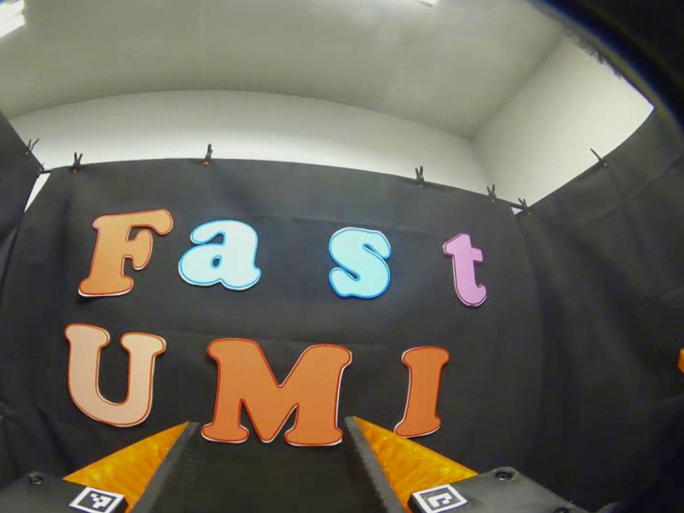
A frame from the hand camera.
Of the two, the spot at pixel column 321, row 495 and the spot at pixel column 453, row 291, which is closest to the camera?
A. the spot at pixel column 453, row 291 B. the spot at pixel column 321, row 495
B
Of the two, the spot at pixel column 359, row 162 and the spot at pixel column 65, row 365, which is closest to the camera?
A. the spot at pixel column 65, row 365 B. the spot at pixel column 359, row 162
A
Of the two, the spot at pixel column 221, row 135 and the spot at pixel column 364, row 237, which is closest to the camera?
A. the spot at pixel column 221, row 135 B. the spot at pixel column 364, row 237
B
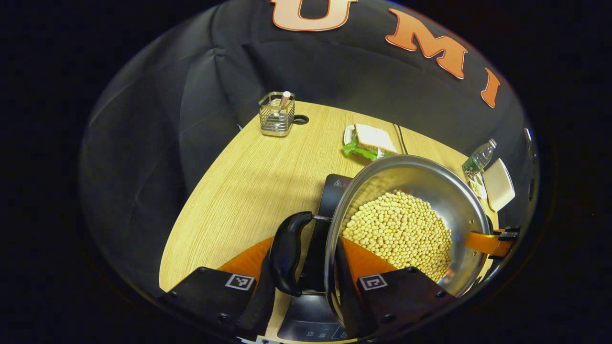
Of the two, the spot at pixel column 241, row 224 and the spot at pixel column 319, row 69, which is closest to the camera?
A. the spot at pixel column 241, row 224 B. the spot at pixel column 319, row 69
A
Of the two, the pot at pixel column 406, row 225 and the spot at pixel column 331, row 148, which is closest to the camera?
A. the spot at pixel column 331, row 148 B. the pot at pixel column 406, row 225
B
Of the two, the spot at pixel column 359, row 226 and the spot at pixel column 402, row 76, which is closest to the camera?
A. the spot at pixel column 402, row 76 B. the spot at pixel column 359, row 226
B
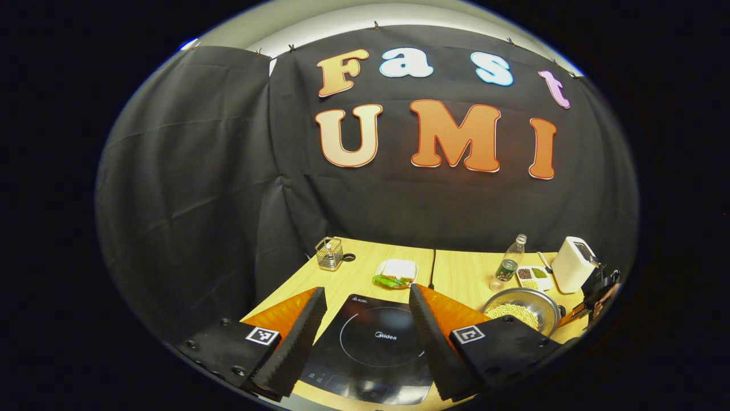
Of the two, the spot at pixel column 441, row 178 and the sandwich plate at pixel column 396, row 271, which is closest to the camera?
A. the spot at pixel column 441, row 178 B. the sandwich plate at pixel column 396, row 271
B
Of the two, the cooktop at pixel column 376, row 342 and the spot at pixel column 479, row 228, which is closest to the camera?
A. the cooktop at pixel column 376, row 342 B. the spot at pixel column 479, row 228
A
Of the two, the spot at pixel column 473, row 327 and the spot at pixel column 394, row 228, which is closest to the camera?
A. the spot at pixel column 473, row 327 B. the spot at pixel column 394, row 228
A
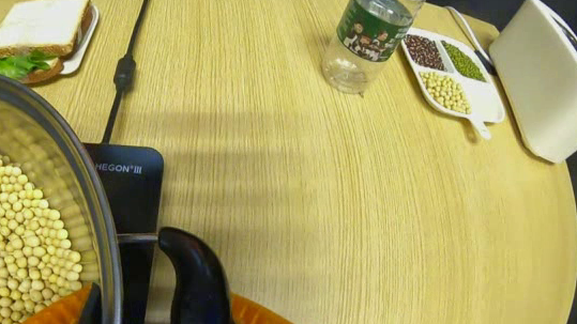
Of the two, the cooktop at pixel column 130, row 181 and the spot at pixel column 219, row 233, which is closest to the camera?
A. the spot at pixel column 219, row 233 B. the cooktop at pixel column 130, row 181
B
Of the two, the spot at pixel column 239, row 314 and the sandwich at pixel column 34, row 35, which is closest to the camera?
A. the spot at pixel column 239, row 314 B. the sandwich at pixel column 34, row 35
A
